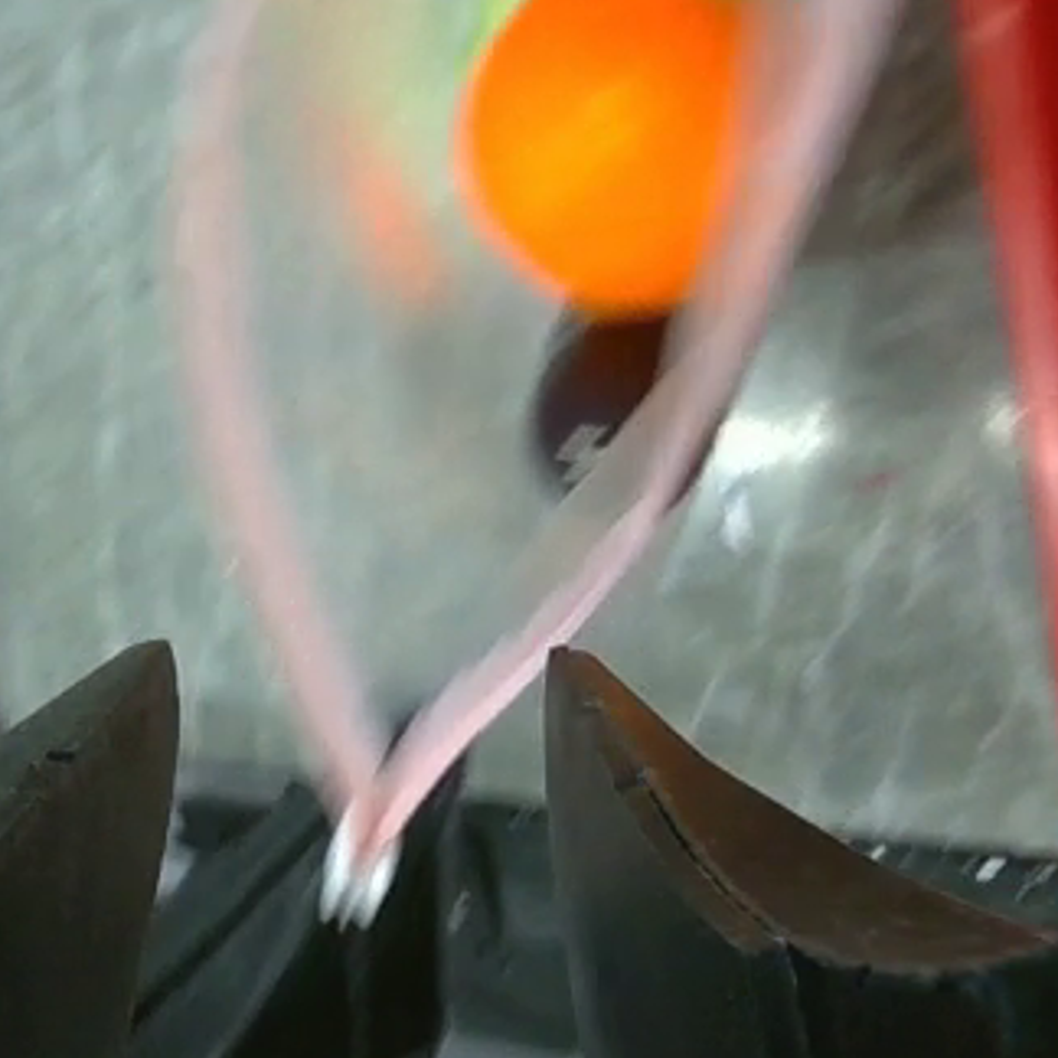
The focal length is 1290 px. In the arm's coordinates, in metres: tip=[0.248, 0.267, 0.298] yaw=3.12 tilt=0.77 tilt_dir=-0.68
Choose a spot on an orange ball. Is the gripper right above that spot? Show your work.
Orange ball: at (605, 128)
Where the gripper would land: (1015, 244)
Gap right in the image ≈ -0.050 m
Gap up in the image ≈ 0.042 m
Image right, in the arm's axes = (cos(yaw), sin(yaw)) = (cos(3.12), sin(3.12)) = (-1.000, 0.022)
Image up, in the arm's axes = (-sin(yaw), cos(yaw)) = (-0.022, -1.000)
Move = gap right * image right + gap up * image up = -0.050 * (-1.000, 0.022) + 0.042 * (-0.022, -1.000) = (0.049, -0.043) m
Target = tip + move = (0.248, 0.267) + (0.049, -0.043) = (0.297, 0.224) m
Distance to move = sqrt(0.049^2 + (-0.043)^2) = 0.065 m
Lined up (within 0.02 m)? 0.065 >= 0.02, so no
